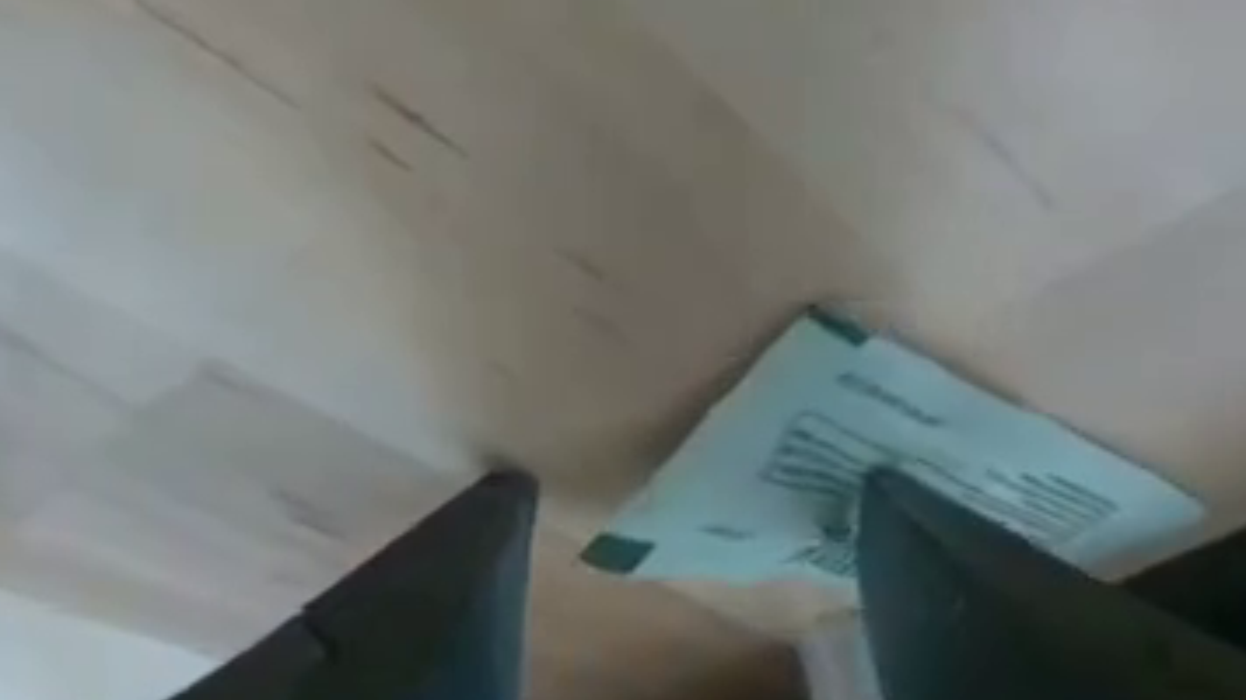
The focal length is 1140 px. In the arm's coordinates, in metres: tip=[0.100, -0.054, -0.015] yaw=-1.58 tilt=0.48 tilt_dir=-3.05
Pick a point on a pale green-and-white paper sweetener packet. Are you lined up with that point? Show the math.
Pale green-and-white paper sweetener packet: pixel (806, 439)
Going straight down, the gripper lands at: (694, 499)
Offset right in the picture ≈ 0.009 m
Offset up in the picture ≈ 0.009 m
Picture right, in the arm's axes = (cos(yaw), sin(yaw)) = (cos(-1.58), sin(-1.58)) = (-0.009, -1.000)
Picture up, in the arm's axes = (-sin(yaw), cos(yaw)) = (1.000, -0.009)
Move = offset right × picture right + offset up × picture up = 0.009 × (-0.009, -1.000) + 0.009 × (1.000, -0.009) = (0.009, -0.009) m
Goal = tip + move = (0.100, -0.054) + (0.009, -0.009) = (0.109, -0.063) m
Length of the move = √(0.009² + (-0.009)²) = 0.013 m
Lined up (within 0.02 m)? 0.013 < 0.02, so yes
